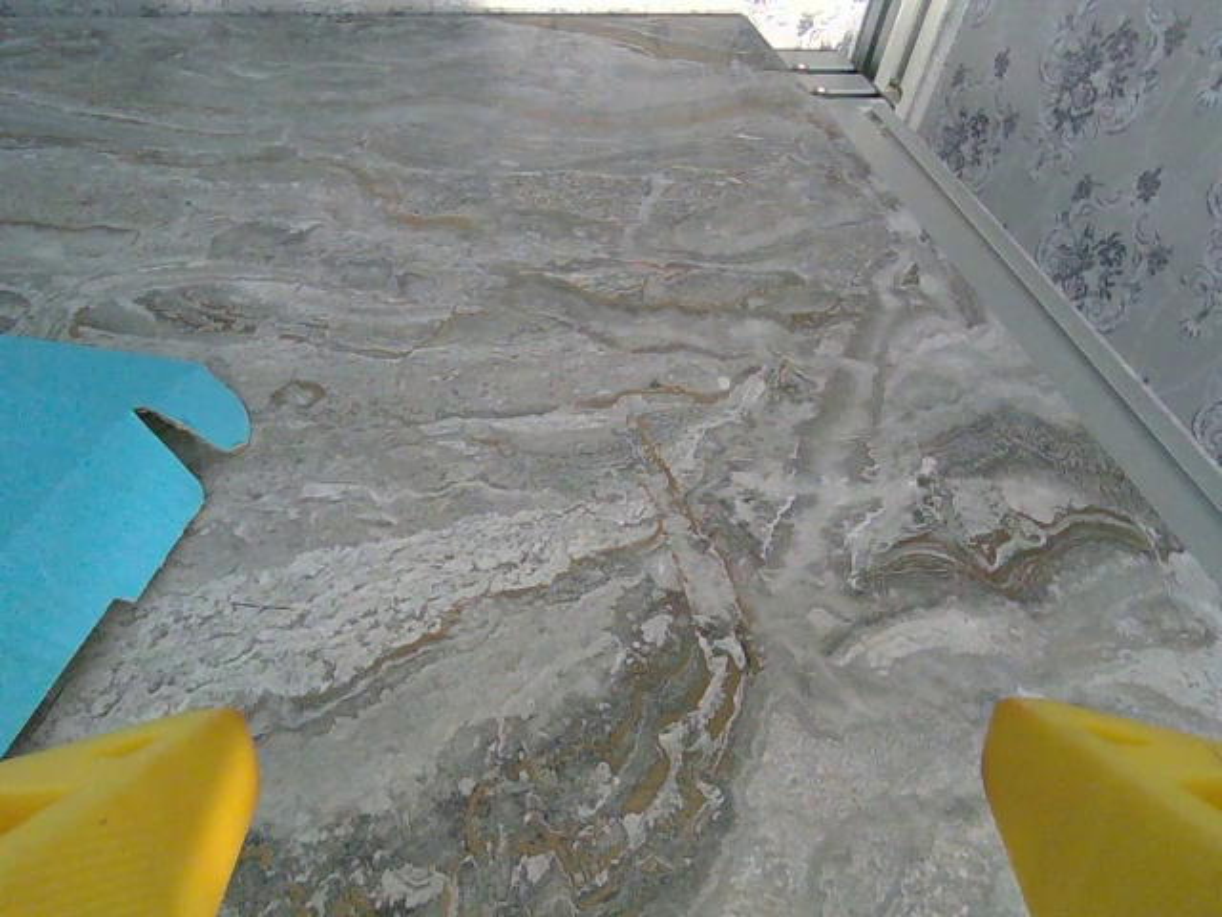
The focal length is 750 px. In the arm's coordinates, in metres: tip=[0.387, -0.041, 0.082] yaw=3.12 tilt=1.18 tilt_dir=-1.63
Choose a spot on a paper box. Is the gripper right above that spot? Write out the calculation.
Paper box: at (86, 488)
Where the gripper would land: (596, 871)
Gap right in the image ≈ -0.117 m
Gap up in the image ≈ 0.071 m
Image right, in the arm's axes = (cos(yaw), sin(yaw)) = (cos(3.12), sin(3.12)) = (-1.000, 0.022)
Image up, in the arm's axes = (-sin(yaw), cos(yaw)) = (-0.022, -1.000)
Move = gap right · image right + gap up · image up = -0.117 · (-1.000, 0.022) + 0.071 · (-0.022, -1.000) = (0.115, -0.074) m
Goal = tip + move = (0.387, -0.041) + (0.115, -0.074) = (0.502, -0.115) m
Distance to move = √(0.115² + (-0.074)²) = 0.137 m
Lined up (within 0.02 m)? 0.137 ≥ 0.02, so no
